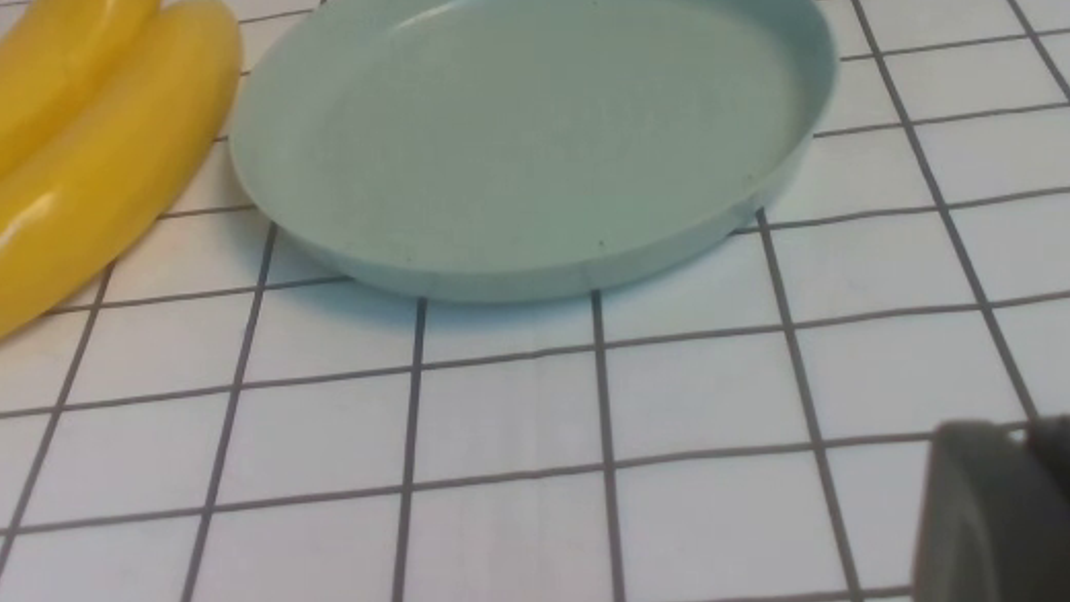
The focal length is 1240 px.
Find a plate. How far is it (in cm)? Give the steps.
Location: (543, 116)
Endpoints: (234, 159), (834, 73)
Size in pixels = √((834 - 234)² + (159 - 73)²) = 606 px
Real size ≈ 18.4 cm
Depth = focal length · real size / size in pixels = 1240 · 18.4 / 606 = 37.7 cm
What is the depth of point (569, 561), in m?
0.273
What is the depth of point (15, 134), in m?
0.380
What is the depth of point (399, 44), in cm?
44.7
